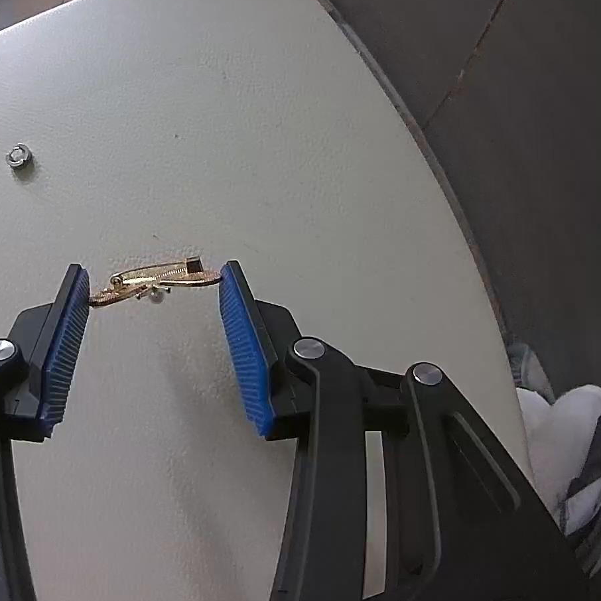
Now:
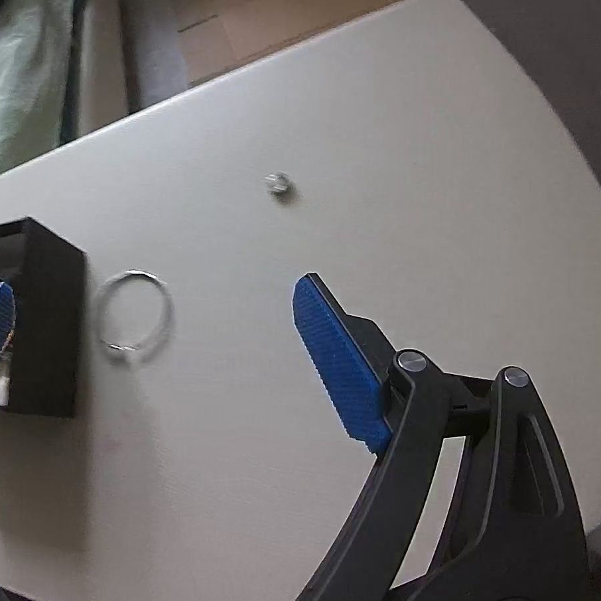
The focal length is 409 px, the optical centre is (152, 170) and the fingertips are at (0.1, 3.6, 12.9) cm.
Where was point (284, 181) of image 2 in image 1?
[25, 154]
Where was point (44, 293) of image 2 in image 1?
out of view
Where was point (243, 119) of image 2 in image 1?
[1, 81]
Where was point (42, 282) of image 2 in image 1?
out of view
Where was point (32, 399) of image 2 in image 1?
out of view
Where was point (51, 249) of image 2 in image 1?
out of view
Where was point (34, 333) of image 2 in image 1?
out of view
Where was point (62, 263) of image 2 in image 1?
out of view
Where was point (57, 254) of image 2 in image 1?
out of view
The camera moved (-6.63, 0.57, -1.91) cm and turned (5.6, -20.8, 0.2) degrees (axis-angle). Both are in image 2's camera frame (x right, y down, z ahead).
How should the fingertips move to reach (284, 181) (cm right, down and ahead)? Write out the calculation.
In image 1: (25, 154)
Lens distortion: too large to triangulate
Depth by eye ≈ 23.1 cm
Right of the camera ≈ 7.8 cm
Down from the camera ≈ 0.6 cm
Offset = (right, down, depth) − fingertips = (7.8, 0.6, 23.1) − (0.1, 3.6, 12.9) = (7.7, -3.0, 10.2) cm
Between the fingers? no
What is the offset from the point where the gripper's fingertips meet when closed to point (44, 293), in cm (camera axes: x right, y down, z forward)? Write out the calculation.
In image 1: out of view, so can't triangulate
Depth by eye ≈ 22.8 cm
Right of the camera ≈ -6.3 cm
Down from the camera ≈ 7.3 cm
Offset = (right, down, depth) − fingertips = (-6.3, 7.3, 22.8) − (0.1, 3.6, 12.9) = (-6.4, 3.7, 9.9) cm
Between the fingers? no
